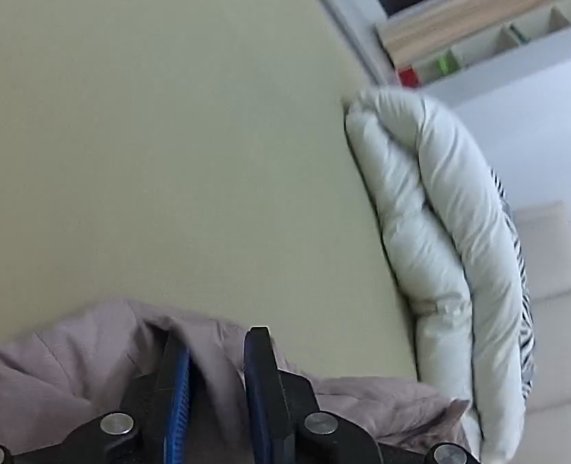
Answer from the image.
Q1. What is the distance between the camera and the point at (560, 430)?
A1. 54.5 in.

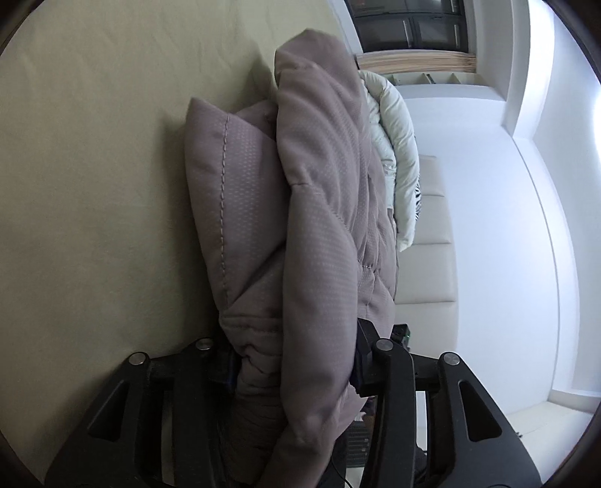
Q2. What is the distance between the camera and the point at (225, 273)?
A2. 3.4 in.

